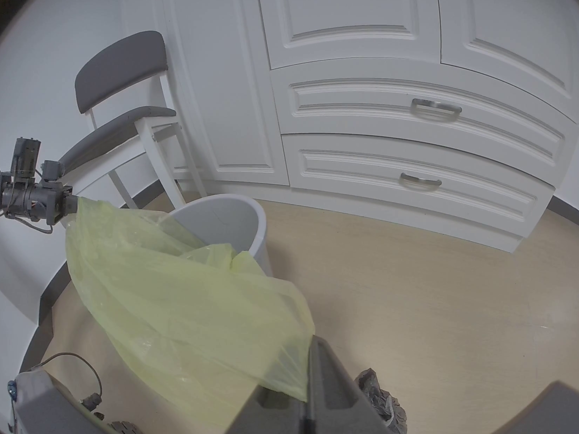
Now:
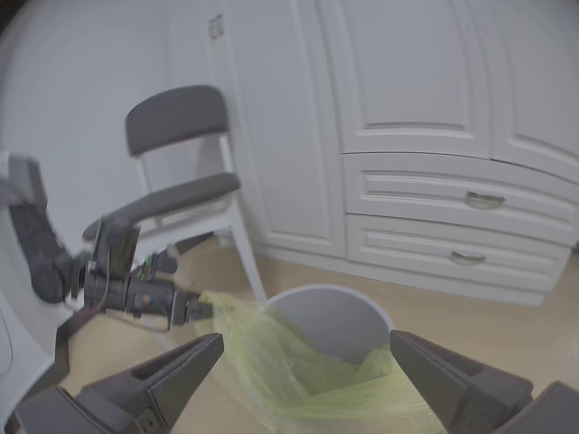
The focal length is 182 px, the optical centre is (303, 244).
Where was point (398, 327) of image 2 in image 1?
[336, 255]
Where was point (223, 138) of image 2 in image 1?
[163, 78]
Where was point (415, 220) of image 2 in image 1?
[354, 136]
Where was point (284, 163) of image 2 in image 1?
[220, 91]
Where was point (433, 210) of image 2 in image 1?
[372, 123]
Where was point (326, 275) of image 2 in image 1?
[273, 206]
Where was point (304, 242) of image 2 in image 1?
[249, 173]
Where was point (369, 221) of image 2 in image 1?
[306, 140]
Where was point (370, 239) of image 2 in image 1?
[310, 162]
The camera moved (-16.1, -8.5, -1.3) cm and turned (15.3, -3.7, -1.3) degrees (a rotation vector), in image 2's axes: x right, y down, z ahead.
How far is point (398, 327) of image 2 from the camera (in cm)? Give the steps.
Match in image 1: (336, 255)
Lens distortion: too large to triangulate
Depth ≈ 46.6 cm
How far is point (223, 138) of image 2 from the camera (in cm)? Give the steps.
Match in image 1: (163, 78)
Lens distortion: too large to triangulate
Depth ≈ 57.0 cm
